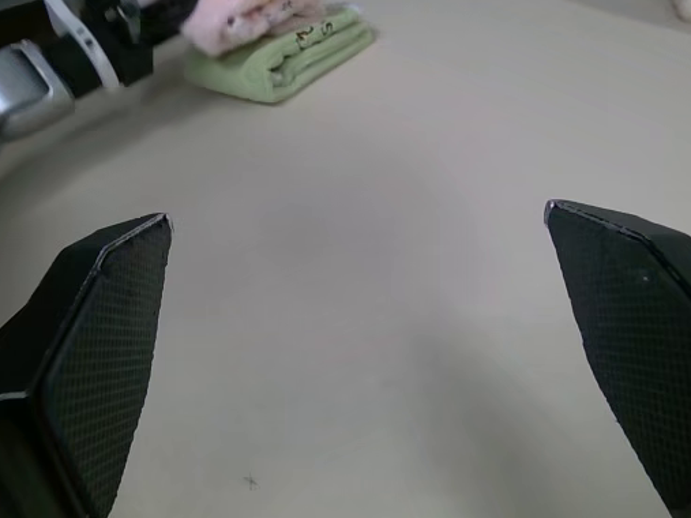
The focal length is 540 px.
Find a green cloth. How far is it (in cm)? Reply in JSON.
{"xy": [265, 72], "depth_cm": 45.4}
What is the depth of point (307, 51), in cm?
48.1
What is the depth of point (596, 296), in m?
0.085
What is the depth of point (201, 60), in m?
0.492
